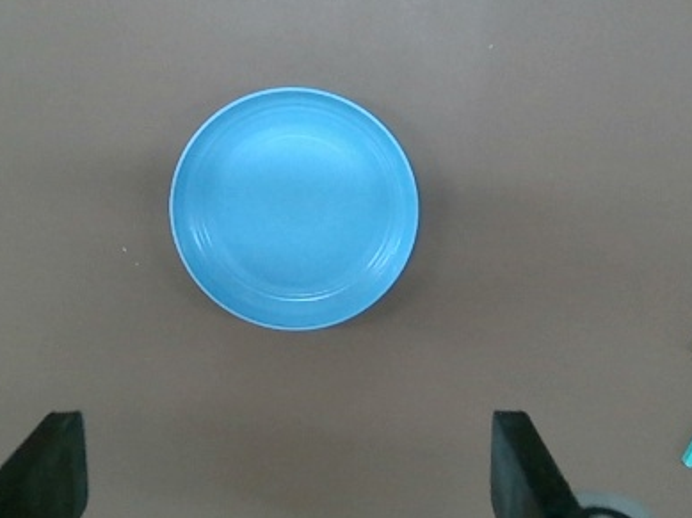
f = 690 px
**Question:** What forward distance along the gripper's axis separates the fingertips from the blue plate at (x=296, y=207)? In millimetres, please. Digits only.
**Answer:** 404

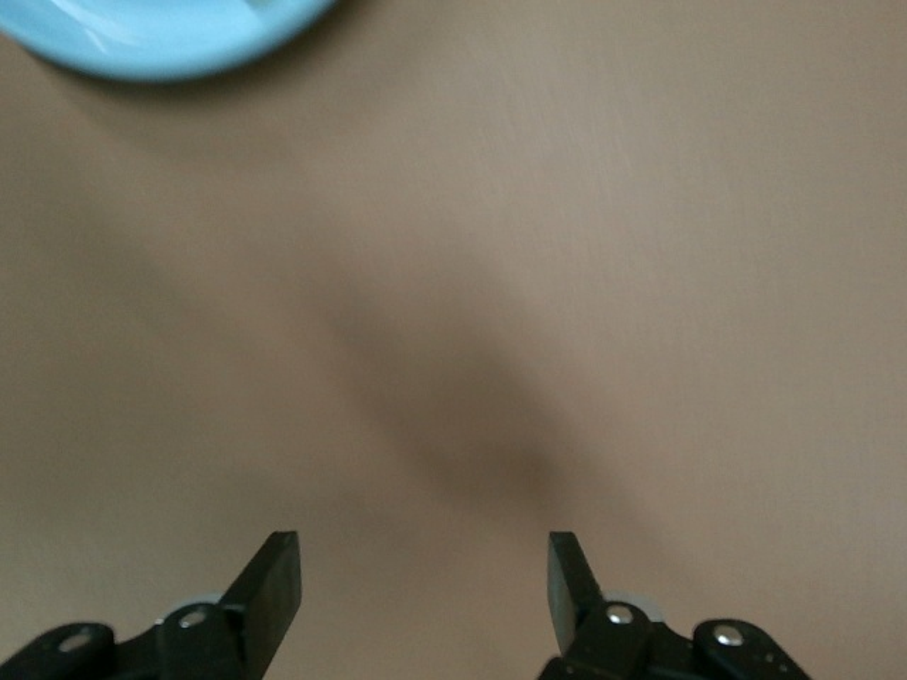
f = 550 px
**Question:** What forward distance along the gripper's axis separates the fingertips from the blue plate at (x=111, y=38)? In millimetres, please. Digits only.
**Answer:** 49

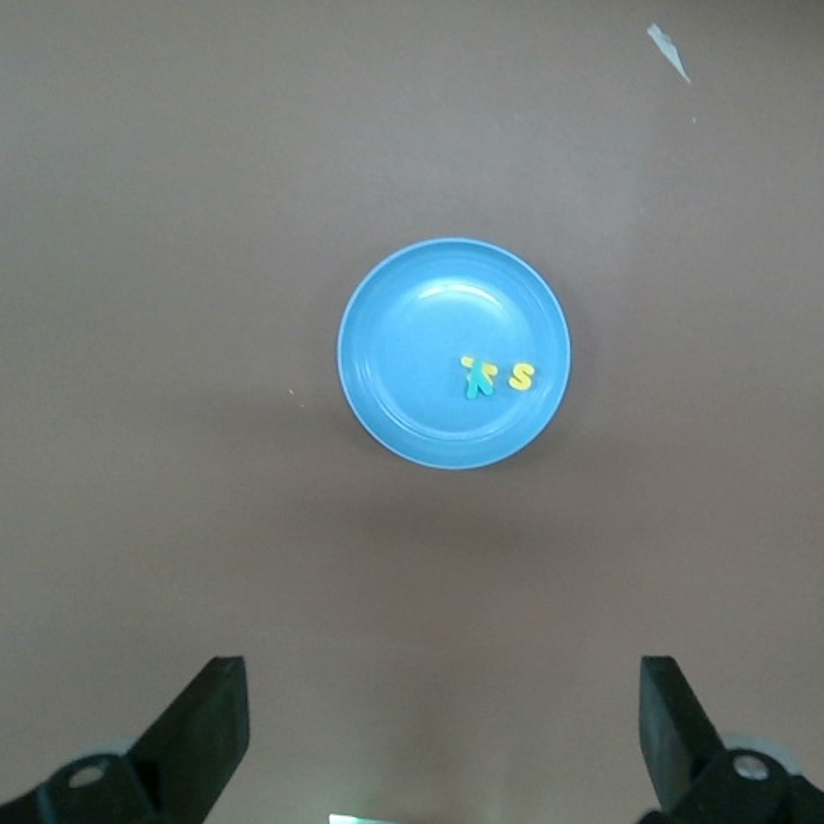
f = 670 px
**Question:** What forward distance along the gripper's axis separates the fingertips from the blue plate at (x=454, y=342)? In millimetres, please. Digits only.
**Answer:** 430

